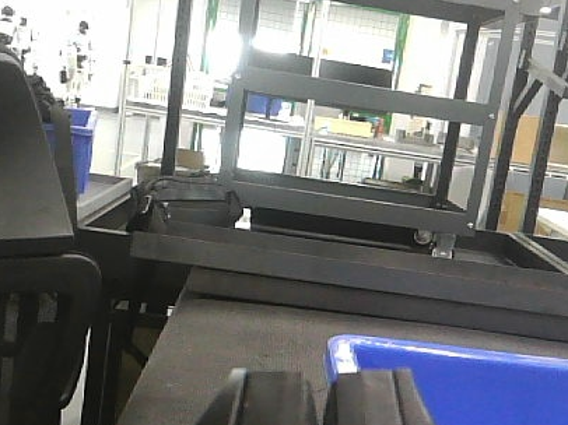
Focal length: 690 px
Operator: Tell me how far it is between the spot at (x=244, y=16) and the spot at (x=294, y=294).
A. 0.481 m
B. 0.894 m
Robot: B
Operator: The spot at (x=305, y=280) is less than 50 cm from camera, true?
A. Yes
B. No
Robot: B
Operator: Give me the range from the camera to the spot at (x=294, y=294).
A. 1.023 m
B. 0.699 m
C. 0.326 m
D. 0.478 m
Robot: A
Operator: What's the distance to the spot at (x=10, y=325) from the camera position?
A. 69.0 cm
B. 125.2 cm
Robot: A
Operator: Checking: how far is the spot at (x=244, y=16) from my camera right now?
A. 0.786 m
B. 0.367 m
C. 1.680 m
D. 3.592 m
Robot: C
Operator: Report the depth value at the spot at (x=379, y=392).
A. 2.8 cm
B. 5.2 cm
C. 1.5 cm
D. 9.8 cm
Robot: D
